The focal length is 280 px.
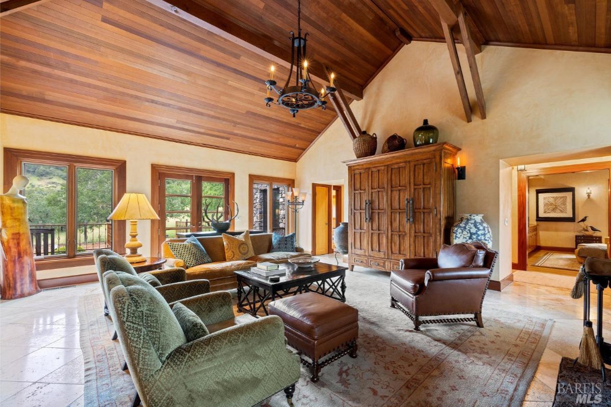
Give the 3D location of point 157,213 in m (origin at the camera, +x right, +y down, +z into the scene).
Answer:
(-2.90, 0.19, 5.48)

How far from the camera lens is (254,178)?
22.6 feet

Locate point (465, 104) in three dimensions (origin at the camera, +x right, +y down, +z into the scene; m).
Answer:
(2.53, -1.56, 4.40)

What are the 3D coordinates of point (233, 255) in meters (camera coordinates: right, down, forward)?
(-1.09, 0.80, 4.23)

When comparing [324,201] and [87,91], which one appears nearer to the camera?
[87,91]

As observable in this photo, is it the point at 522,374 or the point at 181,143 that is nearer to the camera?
the point at 522,374

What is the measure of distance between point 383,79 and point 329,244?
14.2ft

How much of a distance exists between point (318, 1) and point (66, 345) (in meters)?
4.95

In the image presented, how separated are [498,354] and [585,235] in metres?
7.22

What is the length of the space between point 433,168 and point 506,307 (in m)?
2.15

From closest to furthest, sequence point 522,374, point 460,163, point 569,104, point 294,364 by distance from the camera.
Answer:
point 294,364, point 522,374, point 569,104, point 460,163

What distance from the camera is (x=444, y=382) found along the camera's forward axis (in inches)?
75.9

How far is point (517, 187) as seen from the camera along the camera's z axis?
5426 mm

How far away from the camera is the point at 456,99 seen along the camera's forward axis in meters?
4.73

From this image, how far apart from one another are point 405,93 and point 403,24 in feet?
3.80

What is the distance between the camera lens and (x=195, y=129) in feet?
18.4

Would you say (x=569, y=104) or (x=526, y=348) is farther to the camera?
(x=569, y=104)

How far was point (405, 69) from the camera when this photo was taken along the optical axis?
5387 mm

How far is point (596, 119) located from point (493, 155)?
117cm

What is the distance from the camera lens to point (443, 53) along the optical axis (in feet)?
15.9

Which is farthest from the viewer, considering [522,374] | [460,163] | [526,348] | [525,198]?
[525,198]

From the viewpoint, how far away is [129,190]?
5078 millimetres

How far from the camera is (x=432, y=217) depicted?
4.43m
